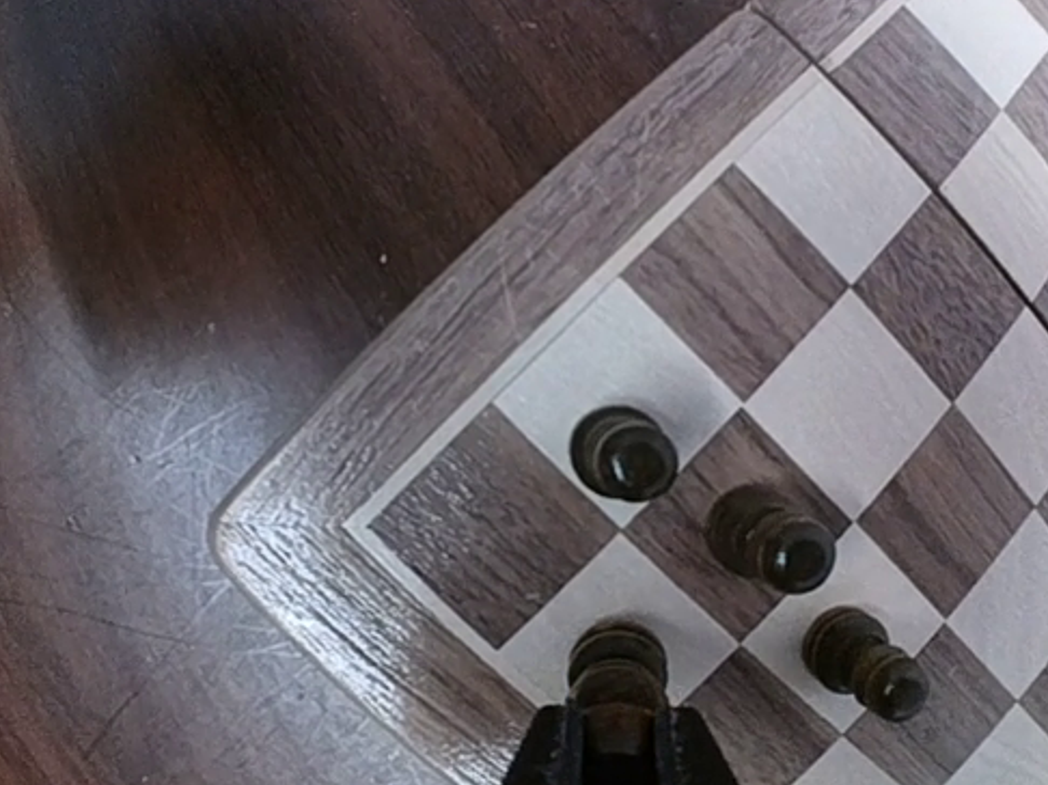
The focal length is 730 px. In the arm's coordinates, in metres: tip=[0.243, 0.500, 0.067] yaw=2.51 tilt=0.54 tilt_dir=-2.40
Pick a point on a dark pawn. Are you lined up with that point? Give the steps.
Dark pawn: pixel (846, 652)
Spot straight below the gripper: (617, 741)
Offset right in the image: about 0.041 m
Offset up in the image: about 0.005 m
Image right, in the arm's axes = (cos(yaw), sin(yaw)) = (cos(2.51), sin(2.51)) = (-0.807, 0.590)
Image up, in the arm's axes = (-sin(yaw), cos(yaw)) = (-0.590, -0.807)
Move = offset right * image right + offset up * image up = 0.041 * (-0.807, 0.590) + 0.005 * (-0.590, -0.807) = (-0.036, 0.020) m
Target = tip + move = (0.243, 0.500) + (-0.036, 0.020) = (0.207, 0.520) m
Length of the move = sqrt((-0.036)^2 + 0.020^2) = 0.041 m
Lined up (within 0.02 m)? 0.041 >= 0.02, so no
